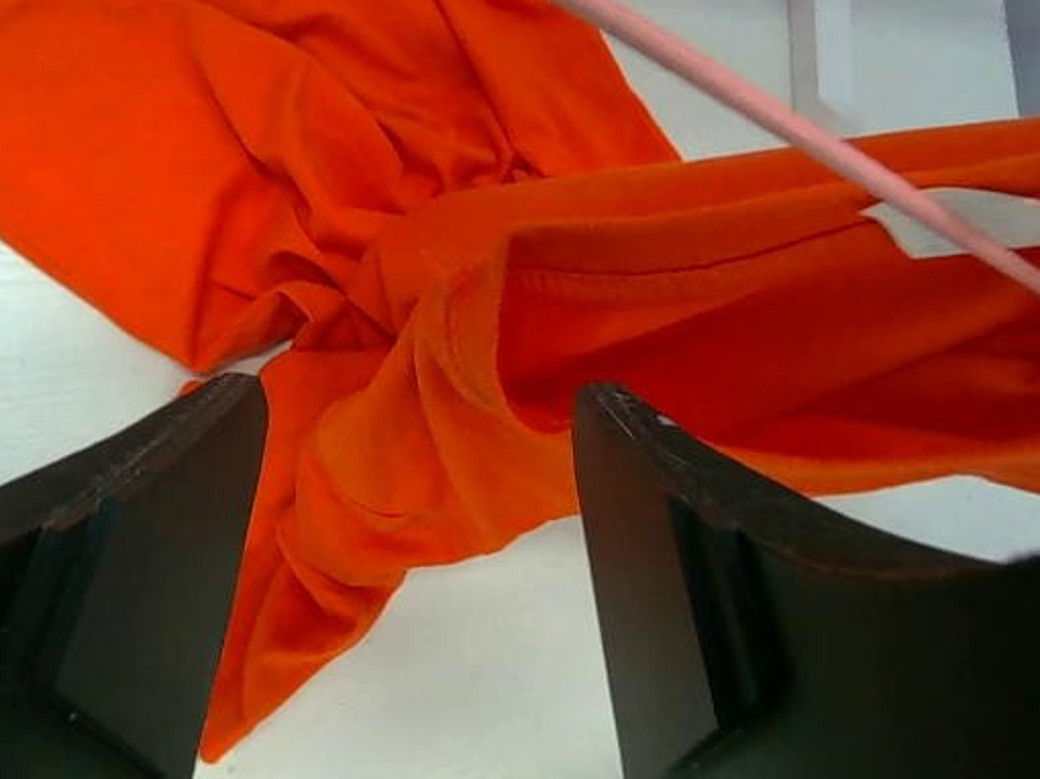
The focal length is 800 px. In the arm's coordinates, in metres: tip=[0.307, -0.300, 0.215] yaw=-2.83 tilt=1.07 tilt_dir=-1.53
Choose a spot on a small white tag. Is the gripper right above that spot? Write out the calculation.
Small white tag: at (1020, 223)
Where the gripper would land: (219, 396)
Gap right in the picture ≈ 0.082 m
Gap up in the picture ≈ 0.028 m
Picture right, in the arm's axes = (cos(yaw), sin(yaw)) = (cos(-2.83), sin(-2.83)) = (-0.952, -0.307)
Picture up, in the arm's axes = (-sin(yaw), cos(yaw)) = (0.307, -0.952)
Move = gap right · picture right + gap up · picture up = 0.082 · (-0.952, -0.307) + 0.028 · (0.307, -0.952) = (-0.069, -0.052) m
New position = tip + move = (0.307, -0.300) + (-0.069, -0.052) = (0.238, -0.352) m
Distance to move = √((-0.069)² + (-0.052)²) = 0.086 m
Lined up (within 0.02 m)? 0.086 ≥ 0.02, so no
